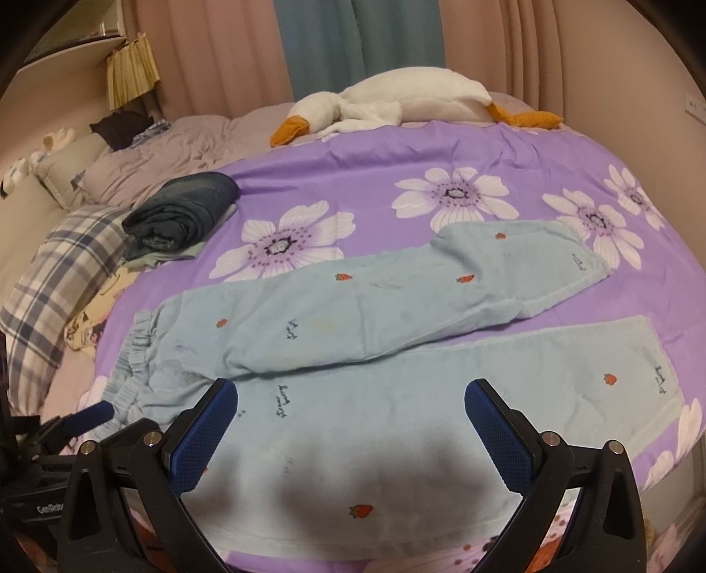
Q: Could you estimate how far the surface at (543,293) is from the camera (mm)? Return JSON.
A: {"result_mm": 273}
Q: Could you estimate how far the surface at (227,402) is from the camera (mm)? Return JSON.
A: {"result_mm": 100}
Q: Could you estimate how far the surface at (295,268) is from the camera (mm)? Return JSON.
A: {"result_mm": 378}
Q: Could you estimate how far the surface at (461,224) is from the camera (mm)? Return JSON.
A: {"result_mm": 340}
